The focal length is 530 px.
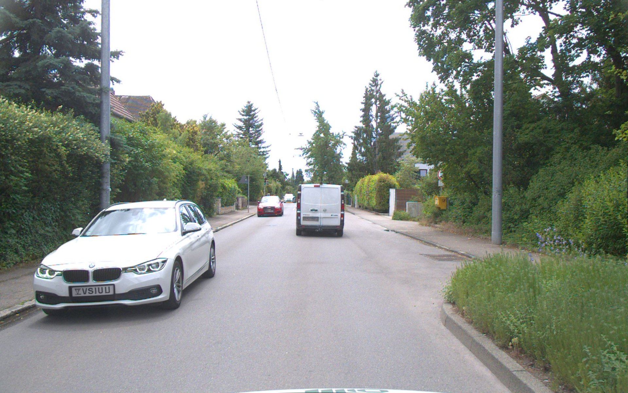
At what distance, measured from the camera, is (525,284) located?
5292 millimetres

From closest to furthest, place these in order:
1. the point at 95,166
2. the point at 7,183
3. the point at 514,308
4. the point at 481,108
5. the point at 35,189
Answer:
the point at 514,308
the point at 7,183
the point at 35,189
the point at 95,166
the point at 481,108

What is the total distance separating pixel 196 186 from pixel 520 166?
16.2 m

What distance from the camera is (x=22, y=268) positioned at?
10.8m

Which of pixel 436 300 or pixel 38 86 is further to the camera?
pixel 38 86

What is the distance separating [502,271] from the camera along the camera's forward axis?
649 cm

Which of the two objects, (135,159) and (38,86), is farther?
(135,159)

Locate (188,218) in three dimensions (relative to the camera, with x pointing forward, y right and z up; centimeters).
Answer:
(886, -219, -40)

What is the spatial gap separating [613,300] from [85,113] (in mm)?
14806

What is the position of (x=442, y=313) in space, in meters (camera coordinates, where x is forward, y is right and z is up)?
(6.80, 1.59, -1.48)

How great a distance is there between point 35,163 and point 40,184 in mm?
630

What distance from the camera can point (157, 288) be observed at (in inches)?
285

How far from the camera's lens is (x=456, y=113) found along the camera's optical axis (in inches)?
808

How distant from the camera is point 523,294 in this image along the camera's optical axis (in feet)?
16.3

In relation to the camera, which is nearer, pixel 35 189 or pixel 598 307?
pixel 598 307

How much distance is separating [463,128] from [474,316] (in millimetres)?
16855

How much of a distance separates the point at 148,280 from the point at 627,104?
15581mm

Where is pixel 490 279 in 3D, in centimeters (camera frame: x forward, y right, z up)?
(621, 201, -96)

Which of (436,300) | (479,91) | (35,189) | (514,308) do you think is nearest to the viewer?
(514,308)

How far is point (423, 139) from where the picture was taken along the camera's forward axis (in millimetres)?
22816

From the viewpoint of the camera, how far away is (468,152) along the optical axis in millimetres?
21390

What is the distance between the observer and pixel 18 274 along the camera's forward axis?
1006cm

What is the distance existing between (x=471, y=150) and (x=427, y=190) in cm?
1295
